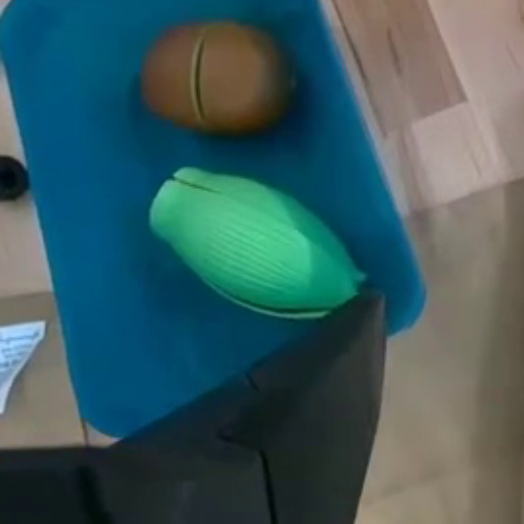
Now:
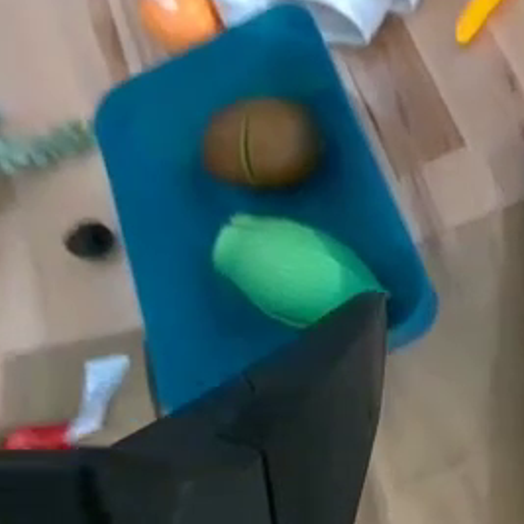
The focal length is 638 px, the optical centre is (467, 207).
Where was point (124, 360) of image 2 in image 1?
[38, 328]
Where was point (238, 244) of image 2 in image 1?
[183, 204]
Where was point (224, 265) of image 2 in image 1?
[164, 228]
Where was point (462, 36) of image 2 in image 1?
out of view
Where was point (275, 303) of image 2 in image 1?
[227, 283]
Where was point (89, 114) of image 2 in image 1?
out of view
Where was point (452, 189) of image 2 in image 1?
[448, 154]
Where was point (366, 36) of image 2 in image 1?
out of view
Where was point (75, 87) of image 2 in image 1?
out of view
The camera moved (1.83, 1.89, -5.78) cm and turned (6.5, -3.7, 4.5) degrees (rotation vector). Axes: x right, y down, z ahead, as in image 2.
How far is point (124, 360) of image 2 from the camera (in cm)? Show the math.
In image 1: (38, 328)
Lens distortion: small
Corrected for the turn = (38, 328) rotated by (-6.5, 3.7, -4.5) degrees = (97, 430)
Disparity in y = 430 - 360 = 70 px
Pixels from centre = 430 - 207 = 223 px
Depth = (focal length · move down - pixels from centre · move ahead) / disparity = (638 · 1.89 - 223 · (-5.78)) / 70 = (1205.82 - (-1288.94)) / 70 = 2494.76 / 70 = 35.6 cm
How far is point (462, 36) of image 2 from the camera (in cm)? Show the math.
In image 1: out of view, so can't triangulate
Estimated depth ≈ 37.8 cm
